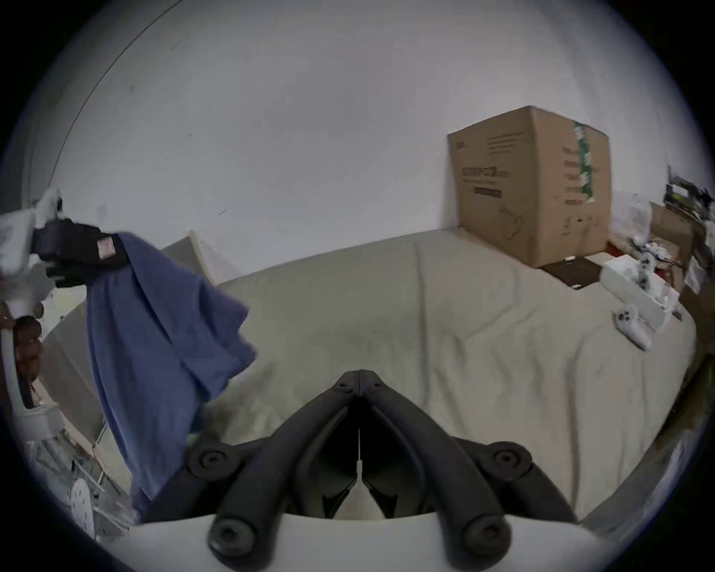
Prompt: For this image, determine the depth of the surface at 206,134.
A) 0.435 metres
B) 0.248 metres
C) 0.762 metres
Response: C)

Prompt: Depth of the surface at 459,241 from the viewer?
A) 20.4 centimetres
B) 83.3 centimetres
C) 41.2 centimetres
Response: B)

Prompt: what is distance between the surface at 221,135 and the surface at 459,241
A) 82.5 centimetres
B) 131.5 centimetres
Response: B)

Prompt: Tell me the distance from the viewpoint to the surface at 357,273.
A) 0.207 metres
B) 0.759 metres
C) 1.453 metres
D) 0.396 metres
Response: B)

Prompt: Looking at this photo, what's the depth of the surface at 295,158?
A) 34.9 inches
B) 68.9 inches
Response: A)

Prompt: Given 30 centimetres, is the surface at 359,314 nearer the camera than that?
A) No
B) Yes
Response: A)

